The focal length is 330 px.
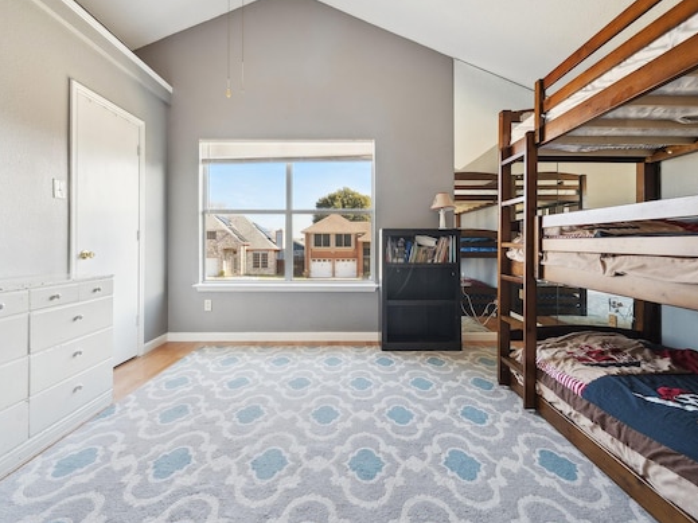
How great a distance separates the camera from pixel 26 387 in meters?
1.51

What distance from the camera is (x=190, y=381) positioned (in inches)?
93.0

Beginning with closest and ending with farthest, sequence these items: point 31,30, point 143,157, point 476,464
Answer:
point 476,464 → point 31,30 → point 143,157

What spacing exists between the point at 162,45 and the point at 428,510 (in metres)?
4.19

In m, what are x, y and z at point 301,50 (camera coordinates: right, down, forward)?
(-0.46, -2.09, 3.22)

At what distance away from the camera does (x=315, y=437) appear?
1666 millimetres

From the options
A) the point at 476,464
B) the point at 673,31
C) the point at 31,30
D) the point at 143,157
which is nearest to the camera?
the point at 673,31

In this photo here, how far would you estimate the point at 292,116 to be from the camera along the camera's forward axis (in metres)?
3.24

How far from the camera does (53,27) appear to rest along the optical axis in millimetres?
2043

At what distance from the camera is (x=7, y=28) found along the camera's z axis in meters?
1.77

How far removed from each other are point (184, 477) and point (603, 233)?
222cm

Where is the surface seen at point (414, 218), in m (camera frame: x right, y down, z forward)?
(0.66, -0.43, 3.26)

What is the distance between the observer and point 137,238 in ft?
9.42

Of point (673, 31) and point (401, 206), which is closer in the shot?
point (673, 31)

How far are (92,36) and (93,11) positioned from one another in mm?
507

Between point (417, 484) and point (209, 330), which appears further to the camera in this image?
point (209, 330)

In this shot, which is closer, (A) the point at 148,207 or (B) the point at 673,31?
(B) the point at 673,31

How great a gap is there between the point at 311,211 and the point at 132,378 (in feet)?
6.71

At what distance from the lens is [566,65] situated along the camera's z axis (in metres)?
1.62

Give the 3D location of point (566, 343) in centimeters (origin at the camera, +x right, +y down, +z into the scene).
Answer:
(145, 54, 217)

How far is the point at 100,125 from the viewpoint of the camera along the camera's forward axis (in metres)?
2.45

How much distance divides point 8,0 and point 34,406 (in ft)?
6.99

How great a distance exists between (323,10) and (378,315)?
121 inches
